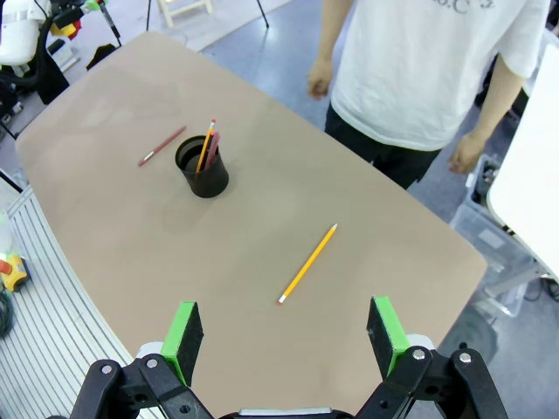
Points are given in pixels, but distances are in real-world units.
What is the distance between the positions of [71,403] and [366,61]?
1081mm

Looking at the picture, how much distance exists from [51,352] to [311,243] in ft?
2.389

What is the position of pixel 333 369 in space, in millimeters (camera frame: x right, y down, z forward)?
(89, 256, 484)

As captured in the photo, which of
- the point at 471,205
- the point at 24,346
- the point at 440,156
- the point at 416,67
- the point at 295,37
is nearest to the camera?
the point at 416,67

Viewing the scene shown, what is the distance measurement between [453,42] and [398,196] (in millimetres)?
328

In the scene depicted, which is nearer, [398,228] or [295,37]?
[398,228]

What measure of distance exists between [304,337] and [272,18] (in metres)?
2.646

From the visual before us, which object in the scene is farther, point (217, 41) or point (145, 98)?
point (217, 41)

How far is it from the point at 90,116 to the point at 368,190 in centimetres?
74.9

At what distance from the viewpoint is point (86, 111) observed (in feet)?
2.472

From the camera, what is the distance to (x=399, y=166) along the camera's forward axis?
2.911 feet

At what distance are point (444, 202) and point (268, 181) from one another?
4.321 feet

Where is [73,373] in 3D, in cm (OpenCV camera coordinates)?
(-51.5, 39.2, 60.3)

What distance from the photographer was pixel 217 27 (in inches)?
91.70

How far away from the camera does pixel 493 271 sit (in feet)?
4.672

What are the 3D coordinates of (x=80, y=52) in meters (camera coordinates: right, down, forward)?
(-1.973, -1.619, 2.398)

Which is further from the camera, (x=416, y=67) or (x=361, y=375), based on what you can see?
(x=416, y=67)

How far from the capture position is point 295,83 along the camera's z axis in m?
2.004

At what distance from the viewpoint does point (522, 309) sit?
4.372 feet

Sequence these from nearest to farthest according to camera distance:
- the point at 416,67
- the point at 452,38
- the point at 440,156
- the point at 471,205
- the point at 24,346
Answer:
the point at 452,38
the point at 416,67
the point at 24,346
the point at 471,205
the point at 440,156

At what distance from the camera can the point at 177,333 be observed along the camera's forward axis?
0.116 metres

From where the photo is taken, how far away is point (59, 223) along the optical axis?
615 millimetres

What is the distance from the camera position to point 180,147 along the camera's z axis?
0.560 meters
